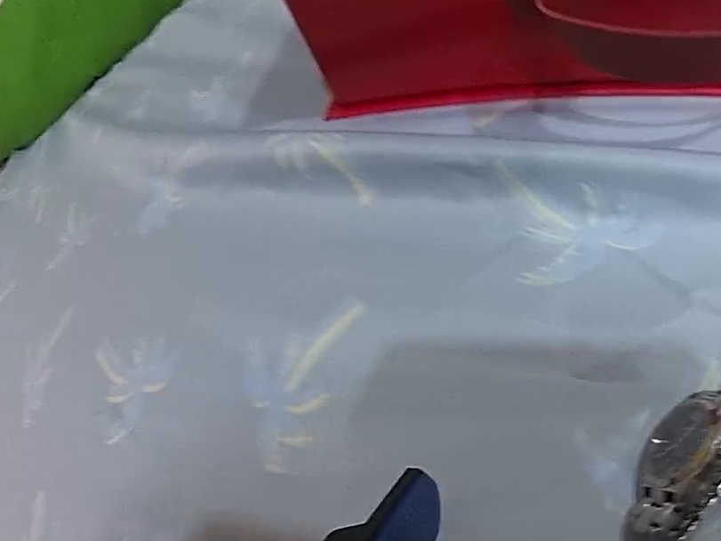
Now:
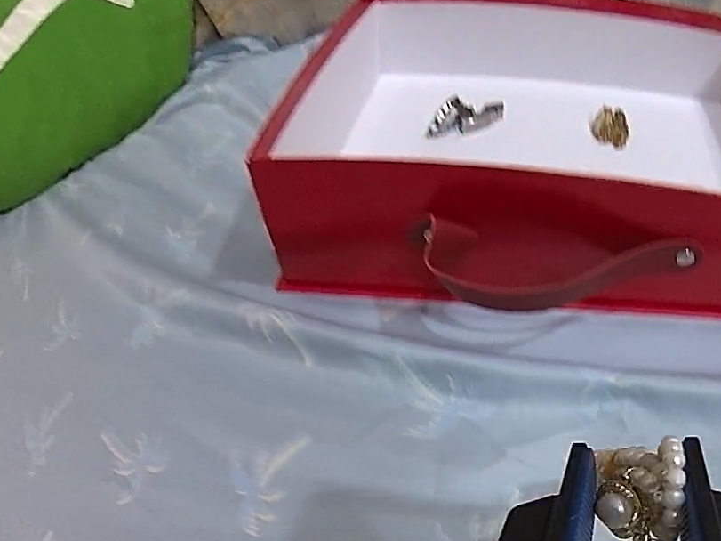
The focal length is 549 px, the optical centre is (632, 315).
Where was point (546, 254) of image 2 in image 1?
[719, 5]
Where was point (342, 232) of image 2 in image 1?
[407, 7]
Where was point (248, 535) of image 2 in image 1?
[268, 471]
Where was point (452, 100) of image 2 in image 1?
out of view
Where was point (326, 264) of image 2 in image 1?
[390, 65]
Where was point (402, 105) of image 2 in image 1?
out of view
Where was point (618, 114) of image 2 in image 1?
out of view
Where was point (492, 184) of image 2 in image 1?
out of view
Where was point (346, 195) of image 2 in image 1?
out of view
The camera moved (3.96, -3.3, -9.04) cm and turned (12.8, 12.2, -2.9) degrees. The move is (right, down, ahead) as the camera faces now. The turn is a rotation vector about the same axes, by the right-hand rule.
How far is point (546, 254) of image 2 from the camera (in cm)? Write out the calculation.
Match in image 1: (719, 5)
Lens distortion: too large to triangulate
Depth by eye ≈ 27.2 cm
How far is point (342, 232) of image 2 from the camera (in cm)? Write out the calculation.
Match in image 1: (407, 7)
Lens distortion: too large to triangulate
Depth by eye ≈ 24.4 cm
